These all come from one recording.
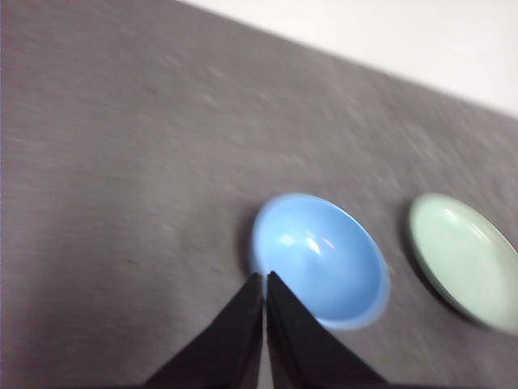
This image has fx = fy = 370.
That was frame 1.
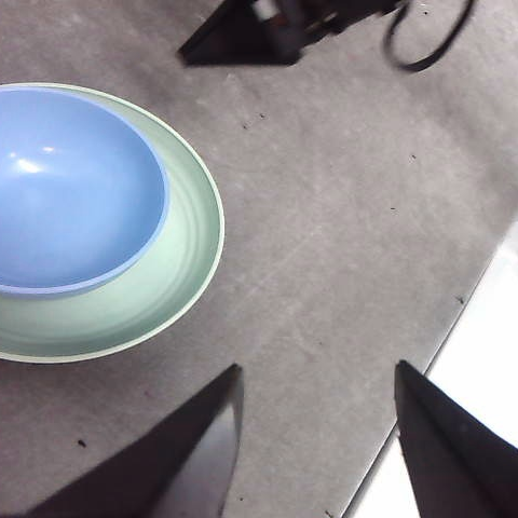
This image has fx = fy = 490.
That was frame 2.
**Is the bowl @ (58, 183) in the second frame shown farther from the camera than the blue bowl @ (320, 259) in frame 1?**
No.

